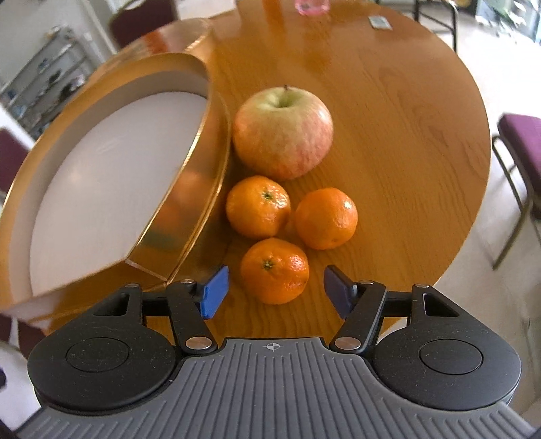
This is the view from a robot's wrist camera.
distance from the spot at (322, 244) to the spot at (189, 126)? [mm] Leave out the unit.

195

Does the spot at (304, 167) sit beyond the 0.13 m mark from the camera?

Yes.

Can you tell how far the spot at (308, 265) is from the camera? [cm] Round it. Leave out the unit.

18

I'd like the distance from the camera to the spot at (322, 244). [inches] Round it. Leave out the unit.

7

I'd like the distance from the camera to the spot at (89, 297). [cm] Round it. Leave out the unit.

14

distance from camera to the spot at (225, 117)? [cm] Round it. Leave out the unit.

20

